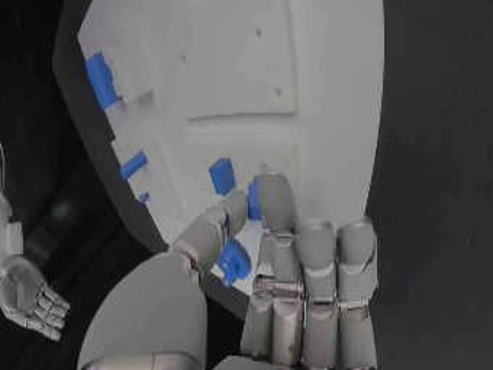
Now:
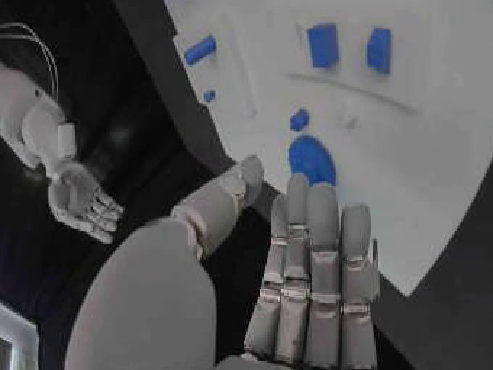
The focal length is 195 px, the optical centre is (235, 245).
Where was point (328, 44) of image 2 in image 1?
[228, 175]
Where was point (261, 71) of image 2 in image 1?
[184, 184]
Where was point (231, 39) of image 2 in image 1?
[159, 157]
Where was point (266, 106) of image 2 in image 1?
[191, 210]
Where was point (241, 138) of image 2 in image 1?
[175, 231]
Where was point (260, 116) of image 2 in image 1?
[187, 217]
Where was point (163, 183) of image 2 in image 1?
[106, 266]
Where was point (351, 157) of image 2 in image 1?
[260, 249]
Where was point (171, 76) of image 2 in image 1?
[112, 170]
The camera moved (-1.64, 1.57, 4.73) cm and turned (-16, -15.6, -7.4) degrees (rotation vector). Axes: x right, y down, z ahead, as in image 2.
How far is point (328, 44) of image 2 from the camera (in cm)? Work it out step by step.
Same point in image 1: (228, 175)
Lens distortion: too large to triangulate
Depth ≈ 9.0 cm
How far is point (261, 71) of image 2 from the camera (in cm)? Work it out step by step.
Same point in image 1: (184, 184)
Lens distortion: too large to triangulate
Depth ≈ 17.5 cm
